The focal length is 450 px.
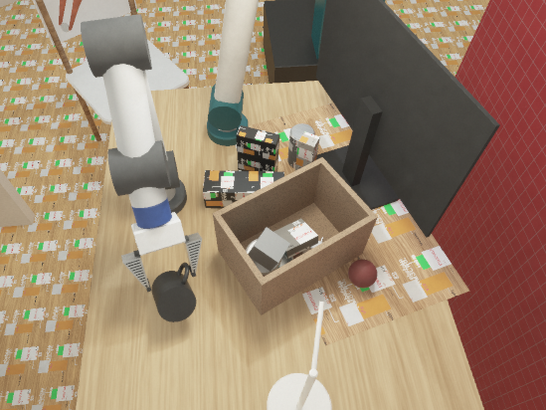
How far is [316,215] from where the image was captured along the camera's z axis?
1188 millimetres

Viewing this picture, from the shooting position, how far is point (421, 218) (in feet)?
3.301

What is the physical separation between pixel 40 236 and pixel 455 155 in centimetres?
192.0

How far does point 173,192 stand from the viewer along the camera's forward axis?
45.60 inches

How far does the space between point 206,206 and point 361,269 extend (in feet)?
1.413

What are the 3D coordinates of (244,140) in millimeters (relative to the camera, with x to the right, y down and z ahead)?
(-73, -162, 1136)

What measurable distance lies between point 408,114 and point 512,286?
2.279ft

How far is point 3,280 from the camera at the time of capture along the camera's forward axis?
1.963 m

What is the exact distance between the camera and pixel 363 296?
106.9 cm

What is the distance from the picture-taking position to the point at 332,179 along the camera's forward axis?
1.061 metres

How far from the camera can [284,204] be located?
1120 mm

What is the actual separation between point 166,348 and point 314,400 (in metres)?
0.336

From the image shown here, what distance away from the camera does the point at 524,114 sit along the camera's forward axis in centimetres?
121.0

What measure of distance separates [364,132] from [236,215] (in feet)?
1.180

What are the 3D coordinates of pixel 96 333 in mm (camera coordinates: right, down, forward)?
(-396, 289, 996)

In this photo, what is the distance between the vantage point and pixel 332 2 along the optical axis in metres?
1.080

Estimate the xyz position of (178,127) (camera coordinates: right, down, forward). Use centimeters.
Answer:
(-28.5, -23.3, 135.2)

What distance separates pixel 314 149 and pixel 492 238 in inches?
26.52
